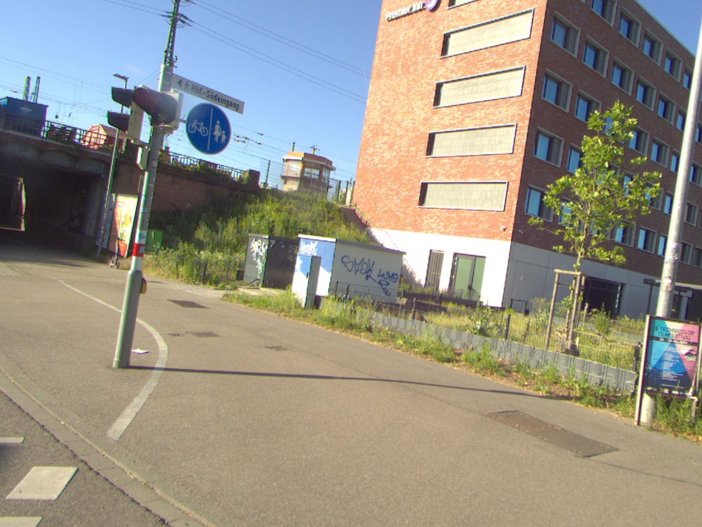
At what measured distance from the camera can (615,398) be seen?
749cm

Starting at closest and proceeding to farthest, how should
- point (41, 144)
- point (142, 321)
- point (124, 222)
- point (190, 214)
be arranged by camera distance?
1. point (142, 321)
2. point (124, 222)
3. point (41, 144)
4. point (190, 214)

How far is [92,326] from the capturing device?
9.46 meters

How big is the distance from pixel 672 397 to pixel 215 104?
6432 mm

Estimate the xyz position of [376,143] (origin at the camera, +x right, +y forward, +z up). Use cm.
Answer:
(183, 3903, 796)

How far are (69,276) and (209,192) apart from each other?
58.7ft

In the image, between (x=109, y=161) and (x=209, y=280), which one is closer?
(x=209, y=280)

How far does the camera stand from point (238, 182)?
37.0 m

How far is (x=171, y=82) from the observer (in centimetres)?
681

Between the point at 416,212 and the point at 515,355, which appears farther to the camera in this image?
the point at 416,212

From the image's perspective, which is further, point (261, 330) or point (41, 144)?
point (41, 144)

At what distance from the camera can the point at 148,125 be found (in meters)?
6.52

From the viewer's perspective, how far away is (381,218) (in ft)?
123

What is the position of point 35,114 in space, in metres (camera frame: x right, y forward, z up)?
(-16.35, 31.87, 7.51)

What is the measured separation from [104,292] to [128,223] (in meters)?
12.9

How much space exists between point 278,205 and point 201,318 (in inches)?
963

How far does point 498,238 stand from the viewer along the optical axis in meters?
29.4

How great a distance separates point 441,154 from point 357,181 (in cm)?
830

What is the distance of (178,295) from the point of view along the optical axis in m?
16.4

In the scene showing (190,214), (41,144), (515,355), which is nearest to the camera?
(515,355)

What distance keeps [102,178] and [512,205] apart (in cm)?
2254

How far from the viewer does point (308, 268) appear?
1495 centimetres

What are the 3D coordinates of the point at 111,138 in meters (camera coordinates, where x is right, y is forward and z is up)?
(-12.92, 32.73, 6.55)
